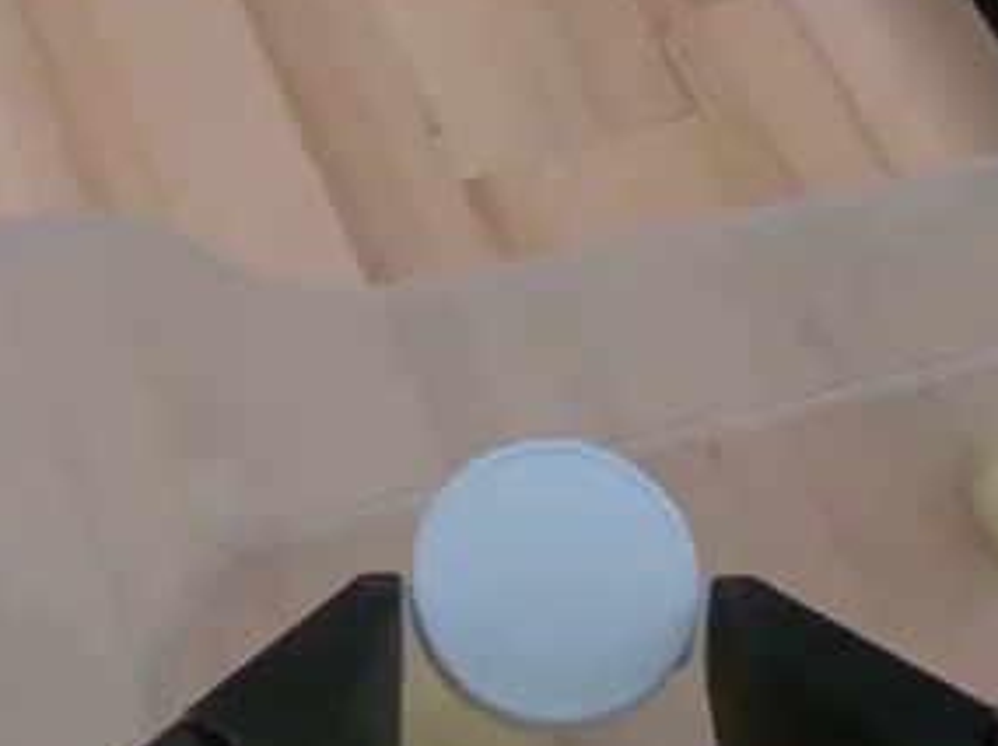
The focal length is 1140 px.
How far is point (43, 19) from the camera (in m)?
0.200
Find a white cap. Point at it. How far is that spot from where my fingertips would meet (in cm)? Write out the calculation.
Where the fingertips would meet: at (572, 617), depth ≈ 10.9 cm
White cap: at (555, 583), depth ≈ 10.3 cm
Forward = object depth - fingertip depth = 10.3 - 10.9 = -0.6 cm
Right of the fingertips ≈ -0.2 cm
Down from the fingertips ≈ -0.4 cm
Total distance = √(forward² + right² + down²) = √((-0.6)² + (-0.2)² + (-0.4)²) = 0.7 cm
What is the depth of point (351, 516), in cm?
17.3
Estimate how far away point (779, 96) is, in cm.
20.5
